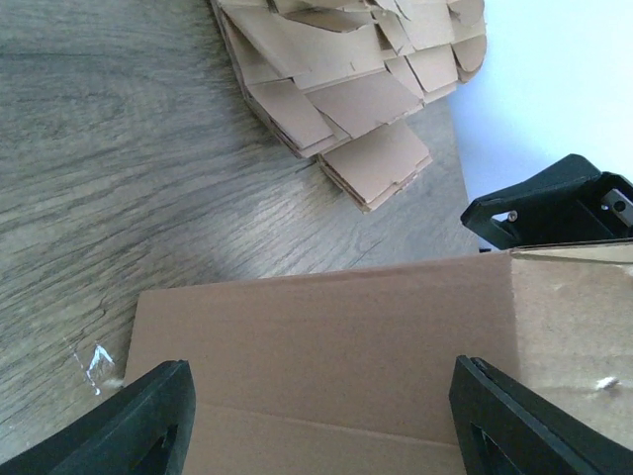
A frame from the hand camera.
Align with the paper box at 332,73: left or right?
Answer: right
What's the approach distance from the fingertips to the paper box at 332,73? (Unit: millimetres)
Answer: 315
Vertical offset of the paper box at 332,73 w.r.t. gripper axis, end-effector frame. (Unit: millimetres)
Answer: 62 up
